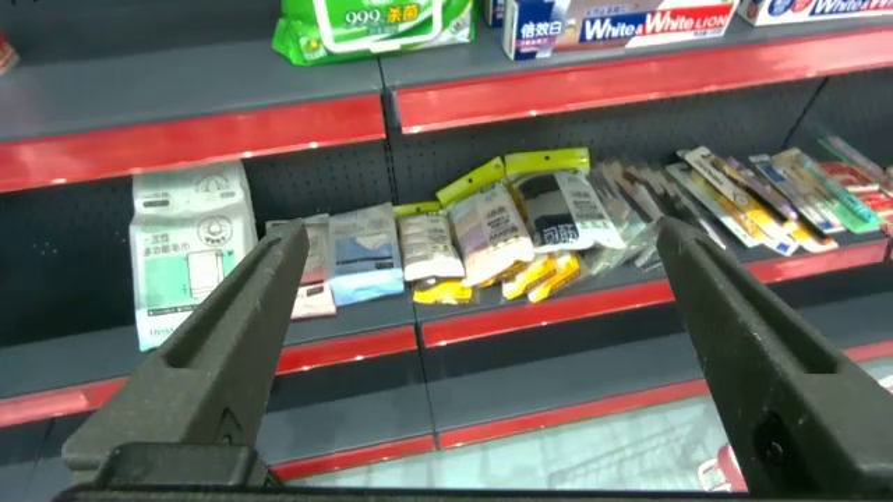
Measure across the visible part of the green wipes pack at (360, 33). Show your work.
Real size ≈ 20.6 cm
Edge pixels: (274, 33), (475, 33)
Size in the image = 475 − 274 = 201 px
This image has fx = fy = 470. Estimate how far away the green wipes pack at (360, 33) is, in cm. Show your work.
Distance from the camera = focal length × real size ÷ size in the image = 470 × 20.6 ÷ 201 = 48.2 cm
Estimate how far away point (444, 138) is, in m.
0.849
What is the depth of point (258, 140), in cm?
43.4
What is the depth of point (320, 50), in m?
0.460
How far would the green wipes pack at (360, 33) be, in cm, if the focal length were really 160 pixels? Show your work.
Distance from the camera = focal length × real size ÷ size in the image = 160 × 20.6 ÷ 201 = 16.4 cm
